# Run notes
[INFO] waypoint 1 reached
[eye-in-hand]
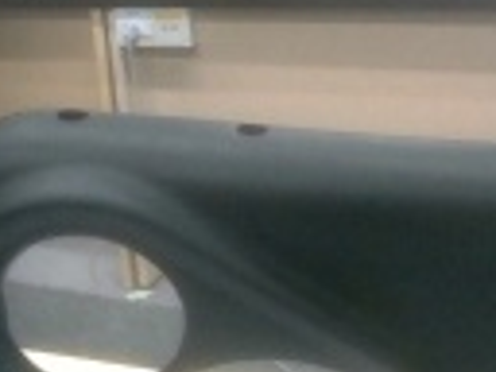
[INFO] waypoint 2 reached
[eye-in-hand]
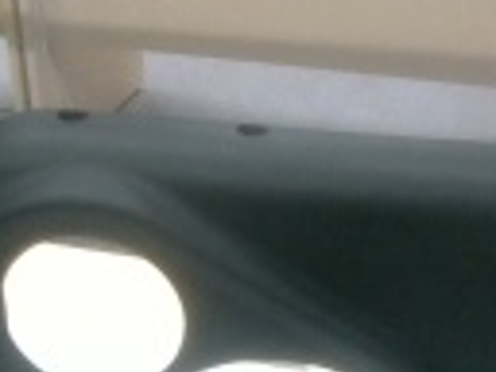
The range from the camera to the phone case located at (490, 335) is 8 centimeters.
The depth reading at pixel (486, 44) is 158 centimeters.
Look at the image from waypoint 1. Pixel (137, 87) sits 177 centimeters from the camera.
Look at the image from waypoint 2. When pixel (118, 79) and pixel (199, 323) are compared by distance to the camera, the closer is pixel (199, 323).
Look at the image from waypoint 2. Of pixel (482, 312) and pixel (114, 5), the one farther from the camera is pixel (114, 5).
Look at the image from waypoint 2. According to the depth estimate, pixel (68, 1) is 170 centimeters from the camera.
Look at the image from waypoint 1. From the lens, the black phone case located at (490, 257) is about 8 centimeters away.
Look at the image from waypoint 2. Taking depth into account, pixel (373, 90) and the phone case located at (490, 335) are 222 centimeters apart.
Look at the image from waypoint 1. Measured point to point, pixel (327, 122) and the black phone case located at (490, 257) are 162 centimeters apart.
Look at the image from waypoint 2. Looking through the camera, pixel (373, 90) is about 226 centimeters away.
